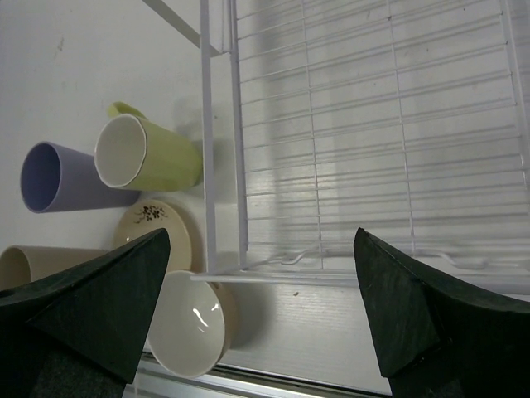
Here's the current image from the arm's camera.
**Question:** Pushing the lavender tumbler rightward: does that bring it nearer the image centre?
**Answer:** Yes.

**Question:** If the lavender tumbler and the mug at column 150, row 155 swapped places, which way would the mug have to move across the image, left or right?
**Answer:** Left.

